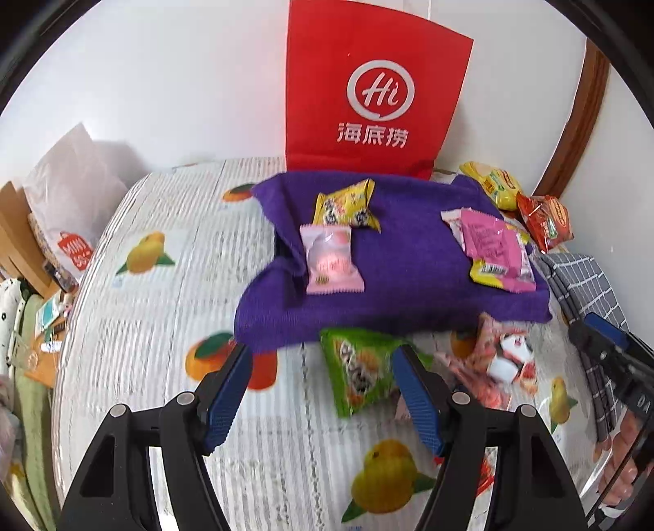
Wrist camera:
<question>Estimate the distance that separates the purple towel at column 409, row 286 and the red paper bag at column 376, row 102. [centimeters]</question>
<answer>22.4 cm</answer>
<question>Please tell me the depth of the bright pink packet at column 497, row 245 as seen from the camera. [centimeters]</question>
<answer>24.6 cm</answer>
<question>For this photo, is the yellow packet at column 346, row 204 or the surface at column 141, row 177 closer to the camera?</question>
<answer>the yellow packet at column 346, row 204</answer>
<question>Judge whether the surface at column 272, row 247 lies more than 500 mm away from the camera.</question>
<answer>no</answer>
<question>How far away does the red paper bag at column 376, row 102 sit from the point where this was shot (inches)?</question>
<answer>9.5 in</answer>
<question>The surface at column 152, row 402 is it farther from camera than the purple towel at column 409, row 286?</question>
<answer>no</answer>
